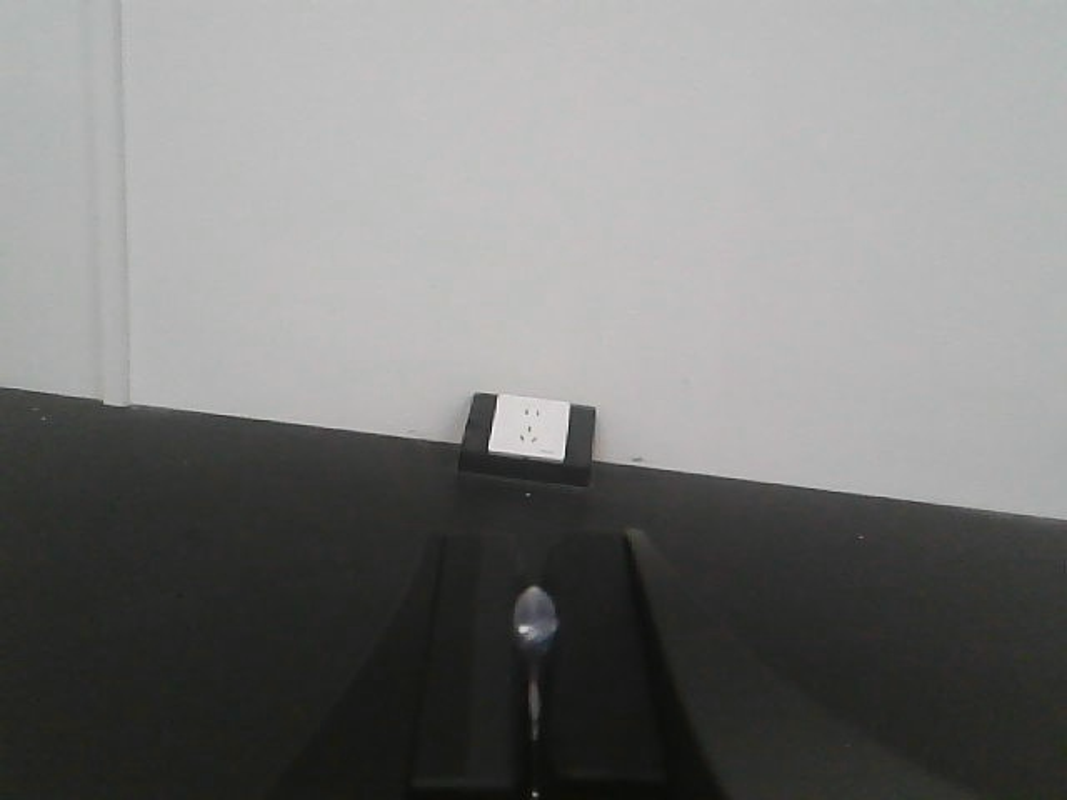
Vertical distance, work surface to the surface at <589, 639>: 11.3in
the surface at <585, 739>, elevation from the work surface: 11.3in
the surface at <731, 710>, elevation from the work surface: 11.5in
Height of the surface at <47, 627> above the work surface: 0.0in
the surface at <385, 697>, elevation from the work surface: 11.2in
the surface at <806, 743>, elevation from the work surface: 11.5in
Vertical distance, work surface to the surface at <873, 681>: 0.0in
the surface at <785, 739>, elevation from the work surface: 11.5in
